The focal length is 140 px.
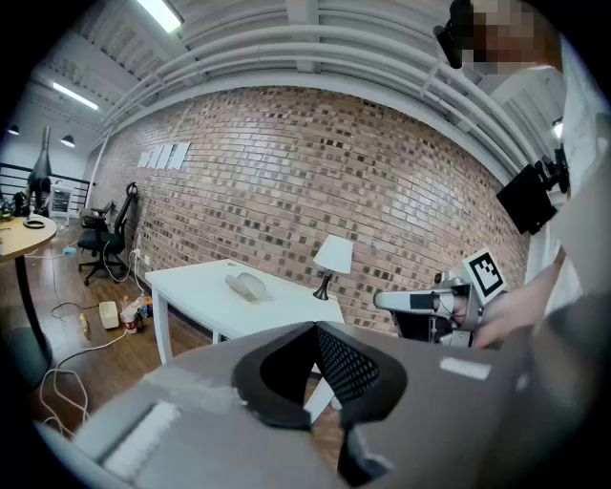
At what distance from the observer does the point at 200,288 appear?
46.7cm

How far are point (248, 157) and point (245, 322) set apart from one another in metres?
1.090

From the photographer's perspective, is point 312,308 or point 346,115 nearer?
point 312,308

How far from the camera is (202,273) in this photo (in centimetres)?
59.2

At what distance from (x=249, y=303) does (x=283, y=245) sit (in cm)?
47.4

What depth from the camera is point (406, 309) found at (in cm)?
15.6

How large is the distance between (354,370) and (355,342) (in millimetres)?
16

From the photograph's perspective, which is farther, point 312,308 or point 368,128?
point 368,128

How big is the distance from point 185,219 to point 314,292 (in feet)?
3.950

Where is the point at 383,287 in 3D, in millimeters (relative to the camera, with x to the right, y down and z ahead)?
(495, 269, 879)

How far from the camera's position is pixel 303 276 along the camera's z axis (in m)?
0.925

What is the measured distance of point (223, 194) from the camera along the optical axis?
0.959 m

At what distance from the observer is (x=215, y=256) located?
0.975 metres

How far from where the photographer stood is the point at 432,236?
835 mm

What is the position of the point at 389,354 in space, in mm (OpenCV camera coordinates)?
(39, 53, 55)

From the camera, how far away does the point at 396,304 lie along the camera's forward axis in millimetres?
165

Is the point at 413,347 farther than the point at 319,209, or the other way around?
the point at 319,209

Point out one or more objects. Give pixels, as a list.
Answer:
- case [247,284]
